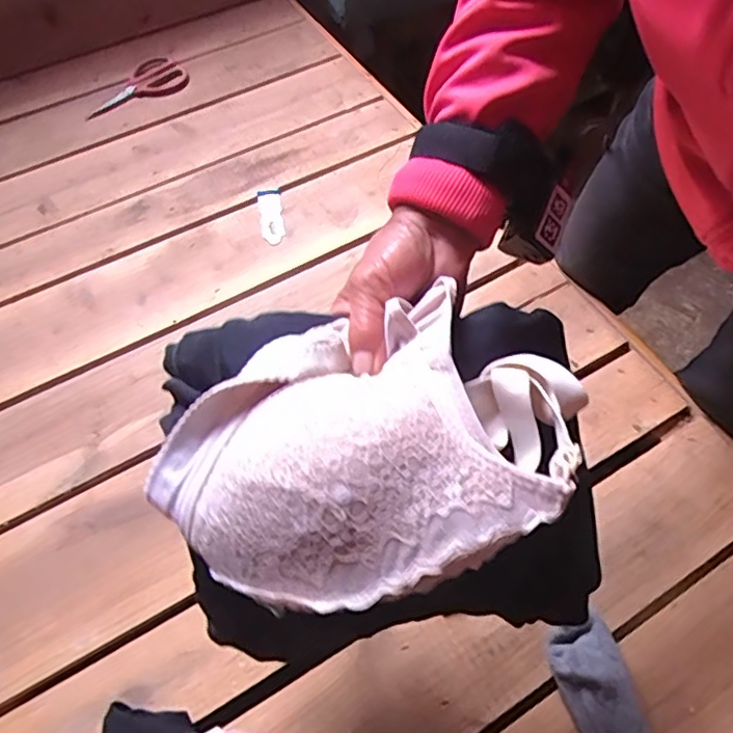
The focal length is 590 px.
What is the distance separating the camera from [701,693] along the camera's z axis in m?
0.502

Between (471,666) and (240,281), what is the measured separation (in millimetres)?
468

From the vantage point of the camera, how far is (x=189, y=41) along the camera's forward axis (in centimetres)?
91.7

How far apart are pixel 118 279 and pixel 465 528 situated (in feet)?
1.955

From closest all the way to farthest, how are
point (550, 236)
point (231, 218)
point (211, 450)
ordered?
point (211, 450), point (550, 236), point (231, 218)

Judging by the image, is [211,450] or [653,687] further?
[653,687]

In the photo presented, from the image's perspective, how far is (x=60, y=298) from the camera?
704 millimetres

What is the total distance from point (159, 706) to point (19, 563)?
18.5 centimetres

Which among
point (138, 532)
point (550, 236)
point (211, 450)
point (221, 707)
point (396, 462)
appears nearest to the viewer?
point (396, 462)

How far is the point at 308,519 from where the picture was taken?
25.9cm

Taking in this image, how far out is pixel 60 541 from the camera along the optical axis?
0.566 metres

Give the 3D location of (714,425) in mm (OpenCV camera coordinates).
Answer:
(353, 58, 614)

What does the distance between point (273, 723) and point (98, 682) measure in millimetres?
150

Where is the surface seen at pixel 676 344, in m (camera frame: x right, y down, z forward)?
(0.628, -0.049, 1.211)

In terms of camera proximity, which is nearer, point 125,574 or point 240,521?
point 240,521

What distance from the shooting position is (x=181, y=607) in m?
0.534

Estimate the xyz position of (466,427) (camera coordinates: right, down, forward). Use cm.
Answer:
(4.7, 2.8, 28.0)

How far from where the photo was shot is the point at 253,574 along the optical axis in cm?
27.8

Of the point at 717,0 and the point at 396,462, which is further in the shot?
the point at 396,462

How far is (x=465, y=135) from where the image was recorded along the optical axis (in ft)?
1.065

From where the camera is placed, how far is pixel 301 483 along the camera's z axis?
0.258 m

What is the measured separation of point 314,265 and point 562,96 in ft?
1.415

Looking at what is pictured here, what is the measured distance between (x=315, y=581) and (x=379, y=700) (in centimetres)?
29.9
